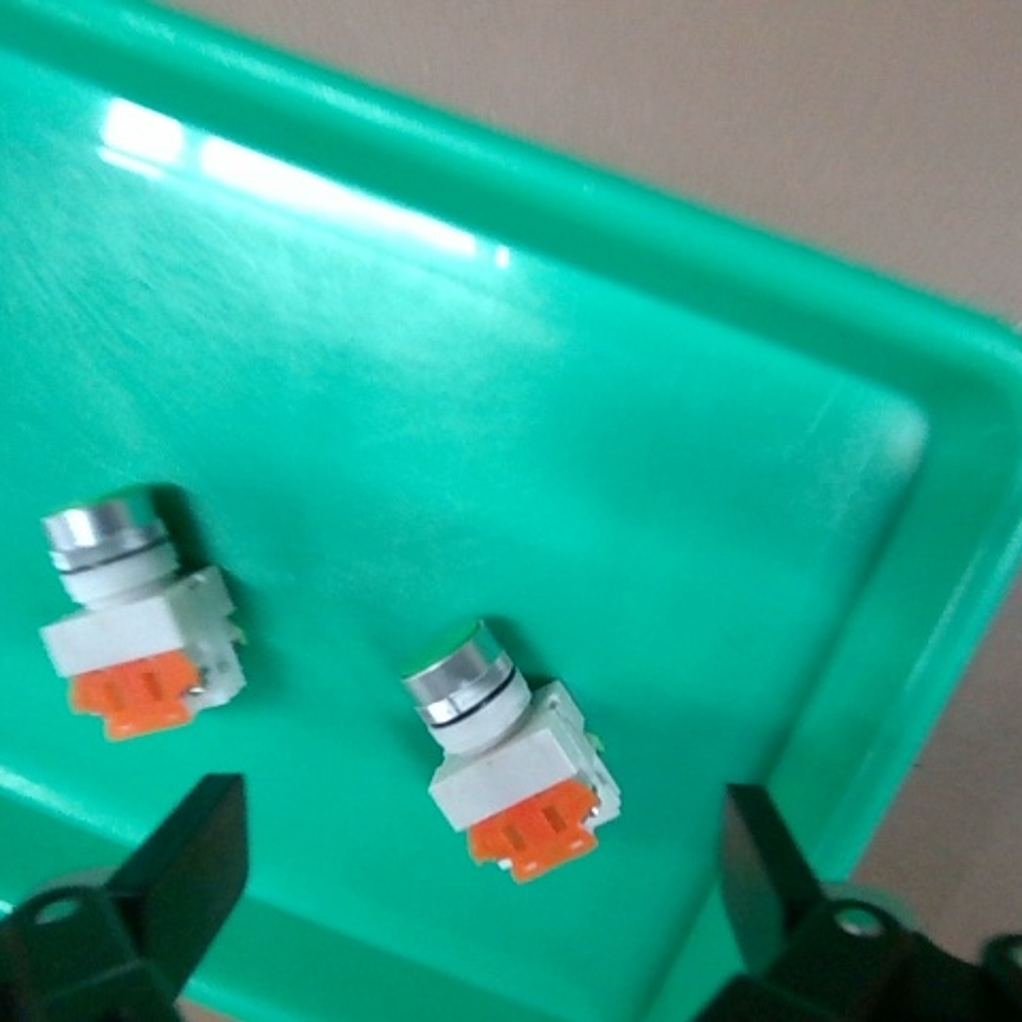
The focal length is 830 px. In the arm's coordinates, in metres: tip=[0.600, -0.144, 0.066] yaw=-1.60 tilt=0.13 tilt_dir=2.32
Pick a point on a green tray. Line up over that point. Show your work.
Green tray: at (441, 373)
Where the gripper would land: (511, 737)
Offset right in the image ≈ -0.019 m
Offset up in the image ≈ 0.089 m
Image right, in the arm's axes = (cos(yaw), sin(yaw)) = (cos(-1.60), sin(-1.60)) = (-0.029, -1.000)
Image up, in the arm's axes = (-sin(yaw), cos(yaw)) = (1.000, -0.029)
Move = offset right × image right + offset up × image up = -0.019 × (-0.029, -1.000) + 0.089 × (1.000, -0.029) = (0.090, 0.016) m
Target = tip + move = (0.600, -0.144) + (0.090, 0.016) = (0.690, -0.128) m
Distance to move = √(0.090² + 0.016²) = 0.091 m
Lined up before moving (within 0.02 m)? 0.091 ≥ 0.02, so no
